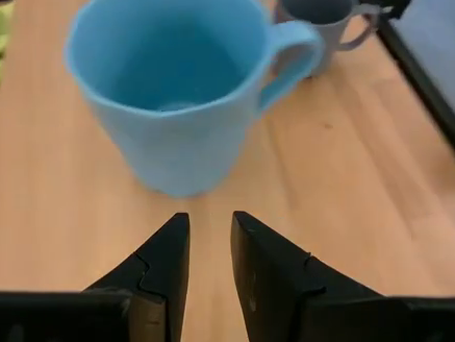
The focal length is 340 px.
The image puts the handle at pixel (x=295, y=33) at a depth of 0.154 m.
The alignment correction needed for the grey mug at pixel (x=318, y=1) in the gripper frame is 0.150 m to the right and 0.105 m up.
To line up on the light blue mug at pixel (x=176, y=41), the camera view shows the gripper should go up.
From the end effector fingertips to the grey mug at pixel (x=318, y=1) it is 0.387 m.
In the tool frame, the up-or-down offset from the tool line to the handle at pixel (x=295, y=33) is 0.061 m up.
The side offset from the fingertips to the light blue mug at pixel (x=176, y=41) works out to 0.013 m to the left.
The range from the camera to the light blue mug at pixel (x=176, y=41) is 0.182 m.
